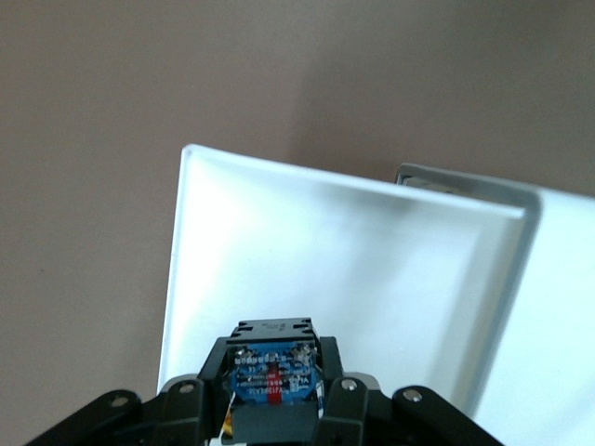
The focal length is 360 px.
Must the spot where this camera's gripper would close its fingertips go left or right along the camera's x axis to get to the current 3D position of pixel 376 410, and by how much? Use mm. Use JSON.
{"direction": "right", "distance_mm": 34}

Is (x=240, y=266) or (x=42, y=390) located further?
(x=42, y=390)

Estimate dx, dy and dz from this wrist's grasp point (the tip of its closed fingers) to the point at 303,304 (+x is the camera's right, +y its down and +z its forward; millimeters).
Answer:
(14, 4, 125)

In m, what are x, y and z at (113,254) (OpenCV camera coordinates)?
(-0.258, 0.041, 0.497)

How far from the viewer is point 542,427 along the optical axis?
289 millimetres

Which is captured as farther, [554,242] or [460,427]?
[554,242]

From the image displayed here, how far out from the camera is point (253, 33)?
1.410 feet

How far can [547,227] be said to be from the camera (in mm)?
241

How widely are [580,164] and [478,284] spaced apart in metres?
0.325

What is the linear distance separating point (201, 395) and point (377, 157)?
0.402 meters

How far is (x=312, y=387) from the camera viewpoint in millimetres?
135

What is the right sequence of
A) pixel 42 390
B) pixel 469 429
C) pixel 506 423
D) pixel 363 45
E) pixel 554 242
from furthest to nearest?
1. pixel 42 390
2. pixel 363 45
3. pixel 506 423
4. pixel 554 242
5. pixel 469 429

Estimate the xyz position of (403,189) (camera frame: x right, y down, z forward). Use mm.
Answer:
(66, -22, 228)

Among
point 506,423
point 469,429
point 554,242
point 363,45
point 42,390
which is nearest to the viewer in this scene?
point 469,429

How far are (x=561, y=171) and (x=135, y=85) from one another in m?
0.559

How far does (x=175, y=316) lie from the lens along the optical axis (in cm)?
28.9

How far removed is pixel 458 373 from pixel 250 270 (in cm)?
19.0

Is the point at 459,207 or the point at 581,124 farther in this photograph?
the point at 581,124

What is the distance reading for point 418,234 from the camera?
10.71 inches

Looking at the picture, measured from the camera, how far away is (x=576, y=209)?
0.783 feet

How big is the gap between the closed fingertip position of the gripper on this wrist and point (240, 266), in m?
0.125

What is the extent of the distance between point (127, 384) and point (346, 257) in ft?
1.515

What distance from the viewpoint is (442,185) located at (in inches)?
15.03

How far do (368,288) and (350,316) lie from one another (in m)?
0.028

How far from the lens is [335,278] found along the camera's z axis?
0.927 ft

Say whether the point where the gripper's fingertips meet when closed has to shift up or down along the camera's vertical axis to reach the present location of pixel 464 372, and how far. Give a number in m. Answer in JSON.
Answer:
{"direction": "down", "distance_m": 0.061}

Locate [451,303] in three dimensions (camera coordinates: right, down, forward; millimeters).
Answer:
(119, 62, 282)
